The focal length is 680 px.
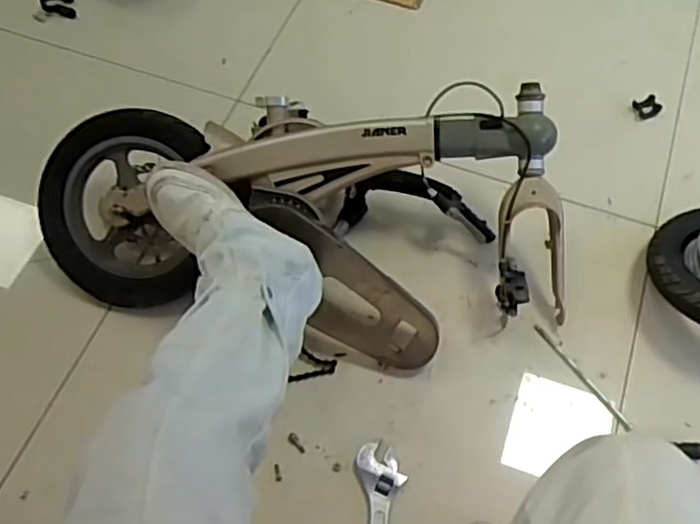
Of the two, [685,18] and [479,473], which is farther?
[685,18]

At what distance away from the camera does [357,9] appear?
141.2cm

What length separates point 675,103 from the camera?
125.0cm

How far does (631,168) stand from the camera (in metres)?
1.171

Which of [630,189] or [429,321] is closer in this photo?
[429,321]

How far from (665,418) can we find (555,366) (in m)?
0.177

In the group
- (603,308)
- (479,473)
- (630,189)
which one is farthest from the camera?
(630,189)

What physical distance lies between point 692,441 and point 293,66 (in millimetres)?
957

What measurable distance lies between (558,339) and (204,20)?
0.976 m

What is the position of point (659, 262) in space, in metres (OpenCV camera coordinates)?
(0.476, 0.001, 0.999)

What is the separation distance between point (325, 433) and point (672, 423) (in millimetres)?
515

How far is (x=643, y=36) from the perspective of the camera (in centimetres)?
131.1

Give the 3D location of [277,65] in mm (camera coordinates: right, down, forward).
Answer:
(-137, -381, 1333)

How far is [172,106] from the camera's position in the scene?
1335 mm

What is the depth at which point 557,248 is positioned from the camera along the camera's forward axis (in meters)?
1.014

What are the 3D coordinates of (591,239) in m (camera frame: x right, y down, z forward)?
(0.409, -0.039, 1.109)

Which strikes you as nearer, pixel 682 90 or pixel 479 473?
pixel 479 473

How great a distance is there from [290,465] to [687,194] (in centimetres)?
81.9

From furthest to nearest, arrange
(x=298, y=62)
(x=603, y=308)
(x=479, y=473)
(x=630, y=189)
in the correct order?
(x=298, y=62), (x=630, y=189), (x=603, y=308), (x=479, y=473)

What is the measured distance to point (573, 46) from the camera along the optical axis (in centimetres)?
124.3

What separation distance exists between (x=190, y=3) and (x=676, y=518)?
138.0 cm

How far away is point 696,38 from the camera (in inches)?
52.61

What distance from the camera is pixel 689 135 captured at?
121.0 centimetres
